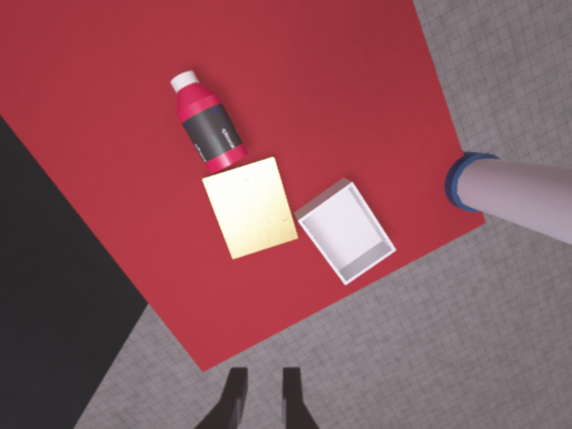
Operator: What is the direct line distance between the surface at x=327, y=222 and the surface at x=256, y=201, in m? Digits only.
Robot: 0.115
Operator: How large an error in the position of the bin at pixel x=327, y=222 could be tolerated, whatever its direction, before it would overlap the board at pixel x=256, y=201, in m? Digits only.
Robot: 0.005
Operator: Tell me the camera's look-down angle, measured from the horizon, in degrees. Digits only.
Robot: 73
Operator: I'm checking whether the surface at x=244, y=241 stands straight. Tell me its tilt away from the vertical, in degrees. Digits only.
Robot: 90
